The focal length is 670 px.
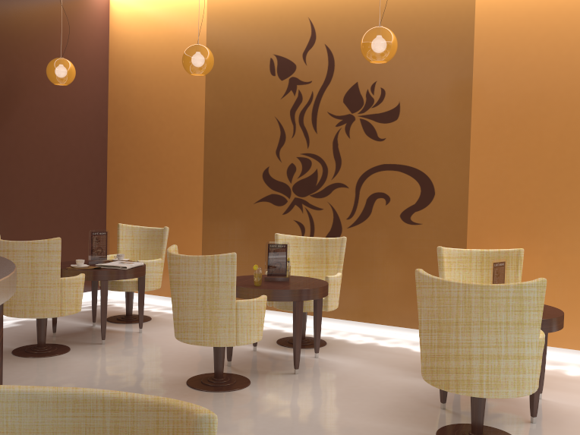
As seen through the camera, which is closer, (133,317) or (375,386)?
(375,386)

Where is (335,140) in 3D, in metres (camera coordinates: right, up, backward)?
(0.48, 0.81, -7.04)

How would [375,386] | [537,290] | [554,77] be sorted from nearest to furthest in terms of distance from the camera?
[537,290] → [375,386] → [554,77]

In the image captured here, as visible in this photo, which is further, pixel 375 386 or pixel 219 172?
pixel 219 172

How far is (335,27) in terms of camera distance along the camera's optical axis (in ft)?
23.0

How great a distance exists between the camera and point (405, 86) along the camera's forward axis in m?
6.67

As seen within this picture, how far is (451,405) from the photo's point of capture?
15.3 ft

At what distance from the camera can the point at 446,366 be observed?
3.79m

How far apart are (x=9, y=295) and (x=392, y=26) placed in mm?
5068

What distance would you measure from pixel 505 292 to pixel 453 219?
291 cm

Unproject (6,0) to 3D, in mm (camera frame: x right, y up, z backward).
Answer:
(-3013, 2307, -7131)

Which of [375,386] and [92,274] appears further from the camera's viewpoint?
[92,274]

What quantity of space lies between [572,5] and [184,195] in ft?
15.0

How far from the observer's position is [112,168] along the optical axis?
8.56 metres

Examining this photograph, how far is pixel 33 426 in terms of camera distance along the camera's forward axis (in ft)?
5.22

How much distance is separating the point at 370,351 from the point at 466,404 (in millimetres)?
1519

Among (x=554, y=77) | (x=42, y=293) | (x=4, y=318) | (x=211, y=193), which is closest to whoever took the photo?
(x=42, y=293)

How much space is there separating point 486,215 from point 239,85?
122 inches

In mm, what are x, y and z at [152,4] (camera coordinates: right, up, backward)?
(-1668, 2588, -8173)

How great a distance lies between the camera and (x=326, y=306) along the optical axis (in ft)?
20.2

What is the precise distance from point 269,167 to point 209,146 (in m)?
0.84

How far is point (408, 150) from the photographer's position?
6671mm

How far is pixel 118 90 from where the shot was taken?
848 centimetres
